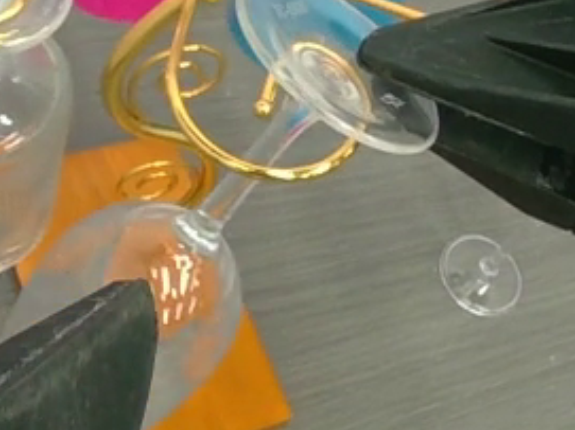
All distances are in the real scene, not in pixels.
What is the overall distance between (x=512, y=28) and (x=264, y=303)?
0.38 meters

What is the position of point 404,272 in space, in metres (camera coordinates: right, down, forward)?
(0.087, 0.041, 0.666)

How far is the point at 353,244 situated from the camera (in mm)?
665

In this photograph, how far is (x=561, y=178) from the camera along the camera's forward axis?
0.916 ft

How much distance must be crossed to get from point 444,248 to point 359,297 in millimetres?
87

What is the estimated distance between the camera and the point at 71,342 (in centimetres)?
11.9

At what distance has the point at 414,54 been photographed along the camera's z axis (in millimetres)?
270

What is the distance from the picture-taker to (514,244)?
709mm

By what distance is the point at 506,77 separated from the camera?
10.44 inches

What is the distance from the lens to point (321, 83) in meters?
0.27

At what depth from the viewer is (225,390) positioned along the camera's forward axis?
0.56 meters

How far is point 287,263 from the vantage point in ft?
2.11

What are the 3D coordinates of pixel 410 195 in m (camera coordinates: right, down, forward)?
(0.097, -0.015, 0.707)

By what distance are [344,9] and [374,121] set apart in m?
0.05

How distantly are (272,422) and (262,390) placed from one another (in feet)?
0.07

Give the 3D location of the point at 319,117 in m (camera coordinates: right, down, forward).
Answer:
(0.010, -0.028, 0.259)
